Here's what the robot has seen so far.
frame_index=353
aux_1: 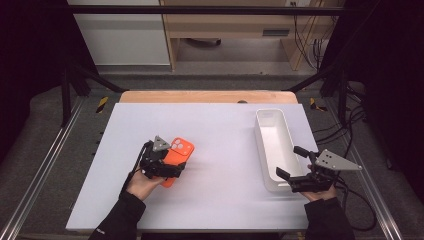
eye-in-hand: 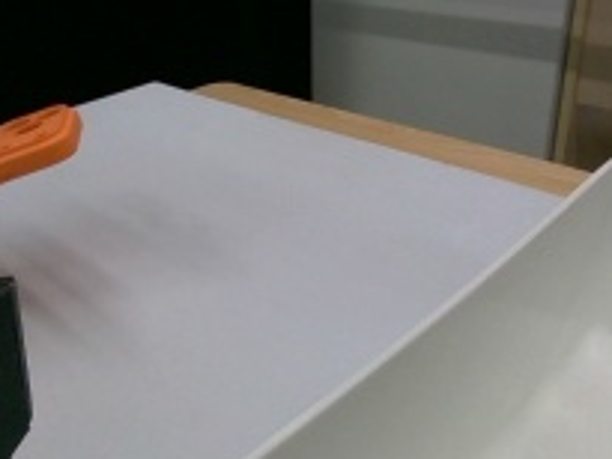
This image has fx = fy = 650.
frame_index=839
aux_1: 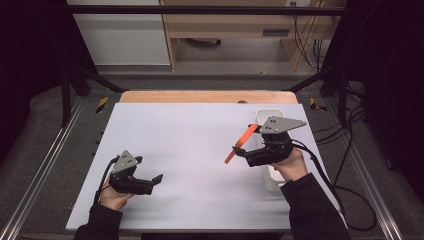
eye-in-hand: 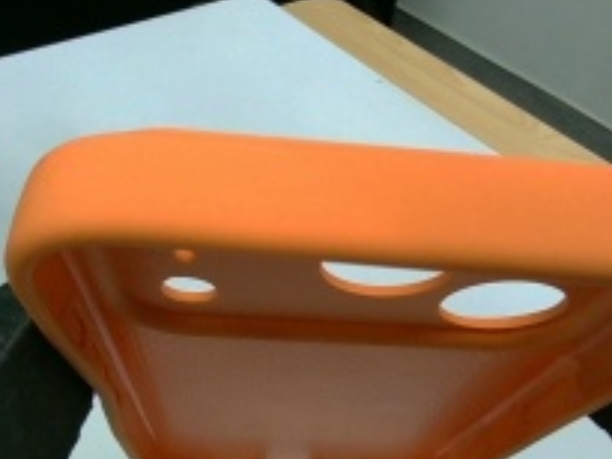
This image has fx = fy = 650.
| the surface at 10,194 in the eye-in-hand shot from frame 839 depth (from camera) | 42.3 centimetres. |
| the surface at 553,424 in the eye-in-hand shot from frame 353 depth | 27.1 centimetres. |
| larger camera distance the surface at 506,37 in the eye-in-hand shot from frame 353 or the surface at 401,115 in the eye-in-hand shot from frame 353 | The surface at 401,115 in the eye-in-hand shot from frame 353. |
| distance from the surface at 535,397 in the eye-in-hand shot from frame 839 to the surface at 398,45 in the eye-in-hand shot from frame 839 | 59.4 centimetres. |
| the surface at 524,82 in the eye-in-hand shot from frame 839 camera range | 168.6 centimetres. |
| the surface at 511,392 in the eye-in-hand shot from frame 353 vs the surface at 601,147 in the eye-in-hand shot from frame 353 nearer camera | The surface at 511,392 in the eye-in-hand shot from frame 353. |
